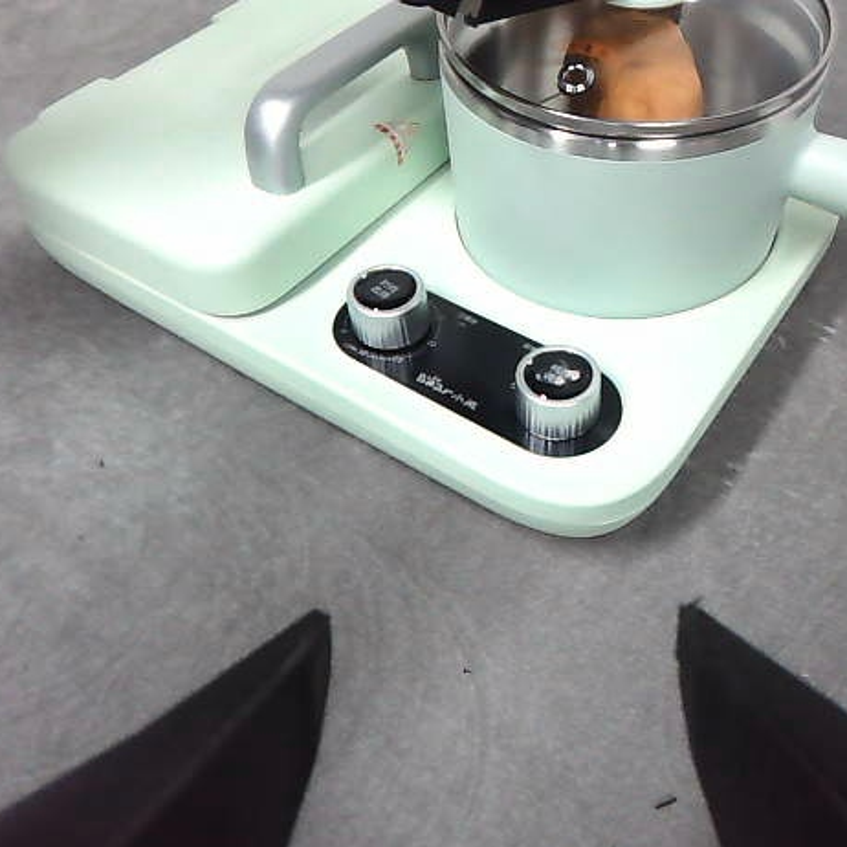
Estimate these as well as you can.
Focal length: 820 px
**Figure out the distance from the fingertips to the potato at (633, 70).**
My estimate: 11.0 in.

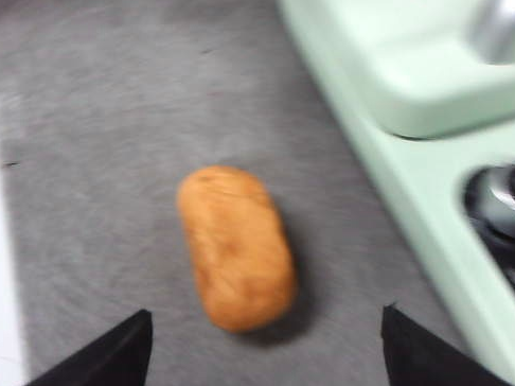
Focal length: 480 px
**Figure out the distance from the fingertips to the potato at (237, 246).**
My estimate: 4.3 in.

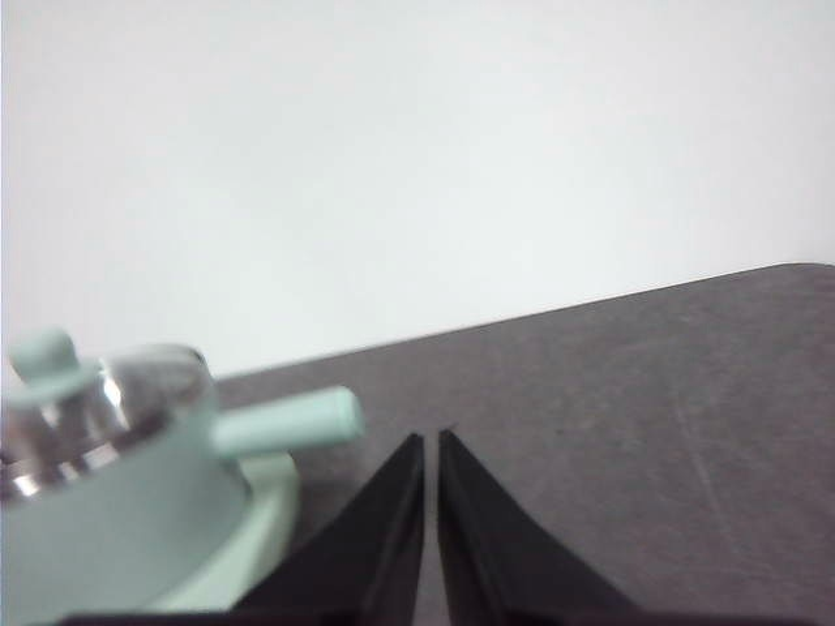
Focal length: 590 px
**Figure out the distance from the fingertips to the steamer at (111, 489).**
My estimate: 9.0 in.

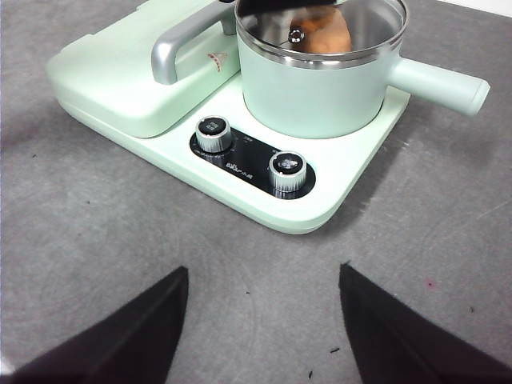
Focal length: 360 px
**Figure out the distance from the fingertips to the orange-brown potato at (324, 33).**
My estimate: 10.9 in.

